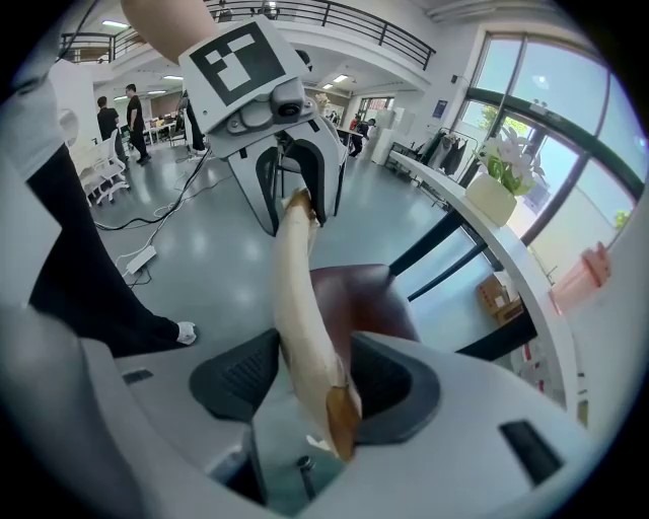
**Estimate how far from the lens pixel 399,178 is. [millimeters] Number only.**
3286

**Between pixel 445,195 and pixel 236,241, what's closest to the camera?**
pixel 445,195

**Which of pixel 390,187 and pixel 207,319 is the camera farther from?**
pixel 390,187

